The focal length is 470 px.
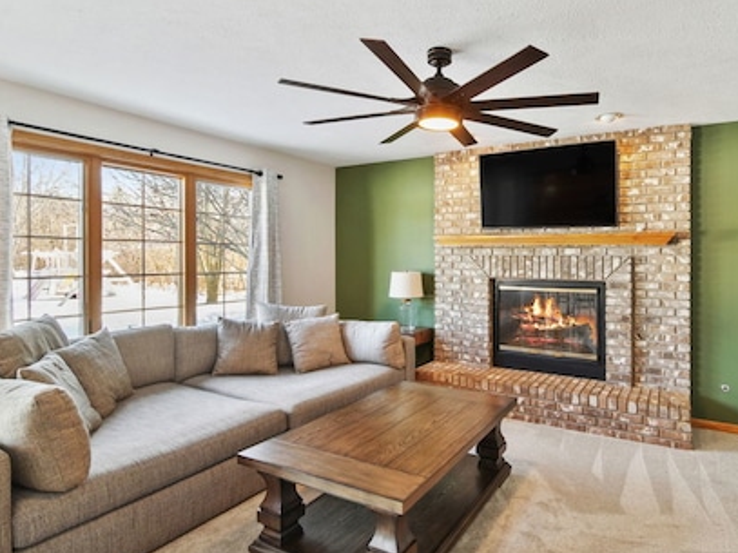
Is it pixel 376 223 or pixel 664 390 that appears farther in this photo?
pixel 376 223

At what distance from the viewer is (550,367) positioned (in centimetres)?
411

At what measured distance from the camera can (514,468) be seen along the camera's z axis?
2920mm

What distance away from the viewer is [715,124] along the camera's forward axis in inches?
131

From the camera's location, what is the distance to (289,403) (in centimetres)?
305

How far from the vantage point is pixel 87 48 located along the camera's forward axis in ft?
8.48

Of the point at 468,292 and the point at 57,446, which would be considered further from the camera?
the point at 468,292

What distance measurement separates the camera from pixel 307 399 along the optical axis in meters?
3.11

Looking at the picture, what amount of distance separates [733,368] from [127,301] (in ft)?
15.5

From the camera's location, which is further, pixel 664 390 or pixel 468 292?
pixel 468 292

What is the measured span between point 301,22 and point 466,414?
211cm

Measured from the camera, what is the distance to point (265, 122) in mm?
3773

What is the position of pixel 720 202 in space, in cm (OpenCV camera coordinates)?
(276, -58, 334)

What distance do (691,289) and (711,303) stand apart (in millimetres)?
179

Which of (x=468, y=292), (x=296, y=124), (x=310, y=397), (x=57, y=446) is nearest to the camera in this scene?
(x=57, y=446)

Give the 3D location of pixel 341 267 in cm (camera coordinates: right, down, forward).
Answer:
(-27, -11, 565)

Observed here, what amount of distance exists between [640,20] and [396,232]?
11.2ft

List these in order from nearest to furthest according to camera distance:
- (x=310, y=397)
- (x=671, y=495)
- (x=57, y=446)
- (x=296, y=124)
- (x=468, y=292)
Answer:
(x=57, y=446) < (x=671, y=495) < (x=310, y=397) < (x=296, y=124) < (x=468, y=292)

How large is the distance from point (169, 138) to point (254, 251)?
1.19 m

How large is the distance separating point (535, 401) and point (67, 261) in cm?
361

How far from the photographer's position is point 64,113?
3443 mm

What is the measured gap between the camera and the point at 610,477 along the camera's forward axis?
2.73m

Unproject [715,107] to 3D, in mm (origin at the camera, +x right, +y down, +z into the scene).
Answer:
(2420, -1177, 2972)
